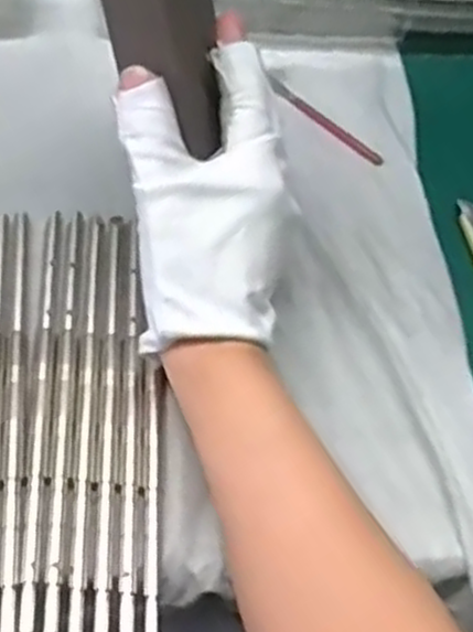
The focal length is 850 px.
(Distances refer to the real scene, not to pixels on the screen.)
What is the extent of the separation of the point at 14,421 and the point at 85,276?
84 millimetres

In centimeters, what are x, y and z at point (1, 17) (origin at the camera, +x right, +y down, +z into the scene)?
(-13.9, -17.6, 49.9)

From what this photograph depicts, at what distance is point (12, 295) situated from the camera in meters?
0.404

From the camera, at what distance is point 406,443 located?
0.383 meters

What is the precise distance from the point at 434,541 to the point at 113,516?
13.7 cm

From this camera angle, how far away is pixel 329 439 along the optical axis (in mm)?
387

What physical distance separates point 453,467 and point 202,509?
0.111m

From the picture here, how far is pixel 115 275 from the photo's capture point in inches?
16.37

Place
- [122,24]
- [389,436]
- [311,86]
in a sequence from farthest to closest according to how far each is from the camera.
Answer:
1. [311,86]
2. [389,436]
3. [122,24]

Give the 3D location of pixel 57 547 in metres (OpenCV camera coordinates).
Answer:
(-0.074, 0.096, 0.341)

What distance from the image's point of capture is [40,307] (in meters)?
0.402

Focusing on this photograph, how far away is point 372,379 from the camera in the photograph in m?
0.396

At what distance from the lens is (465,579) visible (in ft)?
1.190

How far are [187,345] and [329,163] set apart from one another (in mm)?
168

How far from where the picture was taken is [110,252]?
16.82 inches

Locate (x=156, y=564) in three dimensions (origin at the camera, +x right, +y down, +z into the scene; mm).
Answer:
(-33, 102, 342)

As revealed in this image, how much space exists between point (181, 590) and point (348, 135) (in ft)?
0.877

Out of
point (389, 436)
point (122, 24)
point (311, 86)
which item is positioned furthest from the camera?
point (311, 86)

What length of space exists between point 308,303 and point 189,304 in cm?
8.4

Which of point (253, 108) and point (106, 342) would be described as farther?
point (106, 342)

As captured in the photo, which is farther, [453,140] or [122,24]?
[453,140]

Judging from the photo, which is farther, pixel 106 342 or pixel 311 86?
pixel 311 86

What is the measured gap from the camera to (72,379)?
383 mm
